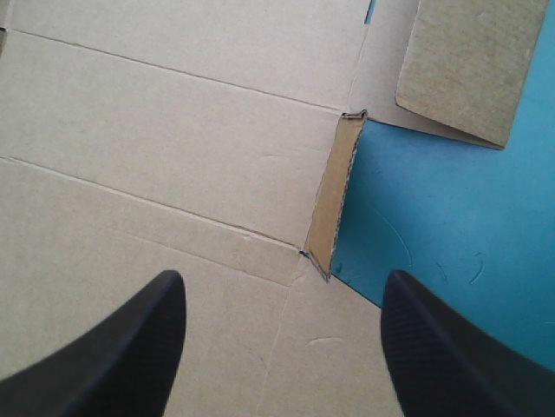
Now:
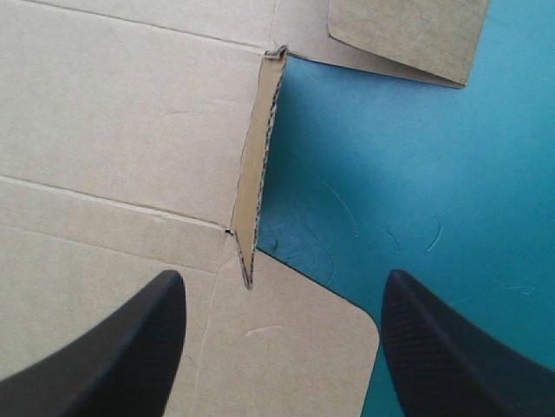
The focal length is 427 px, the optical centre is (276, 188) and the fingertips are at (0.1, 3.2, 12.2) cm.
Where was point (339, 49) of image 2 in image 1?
[401, 114]
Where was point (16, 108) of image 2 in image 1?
[151, 145]
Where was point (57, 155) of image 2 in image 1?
[176, 182]
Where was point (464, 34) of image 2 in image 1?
[503, 107]
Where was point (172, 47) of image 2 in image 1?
[270, 107]
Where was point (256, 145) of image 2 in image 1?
[335, 179]
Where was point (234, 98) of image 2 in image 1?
[315, 147]
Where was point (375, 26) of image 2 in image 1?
[431, 99]
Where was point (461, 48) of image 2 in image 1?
[500, 118]
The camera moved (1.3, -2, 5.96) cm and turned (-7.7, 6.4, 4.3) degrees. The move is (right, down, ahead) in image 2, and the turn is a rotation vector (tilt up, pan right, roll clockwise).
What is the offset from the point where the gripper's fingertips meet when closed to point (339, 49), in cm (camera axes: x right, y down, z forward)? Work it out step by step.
In image 1: (401, 114)
Lens distortion: small
Corrected for the turn = (401, 114) rotated by (7.7, -6.4, -4.3) degrees = (346, 48)
Disparity in x = 346 - 339 = 7 px, too small to triangulate
Estimated depth ≈ 22.0 cm
Right of the camera = (x - centre x) × depth / focal length = (339 - 276) × 22.0 / 427 = 3.2 cm
Down from the camera = (y - centre y) × depth / focal length = (49 - 188) × 22.0 / 427 = -7.2 cm
Offset = (right, down, depth) - fingertips = (3.2, -7.2, 22.0) - (0.1, 3.2, 12.2) = (3.1, -10.4, 9.8) cm
Would the fingertips close on that exact spot? no
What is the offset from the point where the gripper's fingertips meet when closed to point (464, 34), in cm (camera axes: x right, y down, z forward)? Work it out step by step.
In image 1: (503, 107)
Lens distortion: small
Corrected for the turn = (503, 107) rotated by (7.7, -6.4, -4.3) degrees = (443, 36)
Disparity in x = 443 - 464 = -21 px
Pixels from centre = 443 - 276 = 167 px
Depth = (focal length × move right - pixels from centre × move ahead) / disparity = (427 × 1.3 - 167 × 5.96) / (-21) = (555.1 - 995.32) / (-21) = -440.22 / (-21) = 21.0 cm
Right of the camera ≈ 9.1 cm
Down from the camera ≈ -7.5 cm
Offset = (right, down, depth) - fingertips = (9.1, -7.5, 21.0) - (0.1, 3.2, 12.2) = (9.0, -10.7, 8.8) cm
Would the fingertips close on that exact spot? no
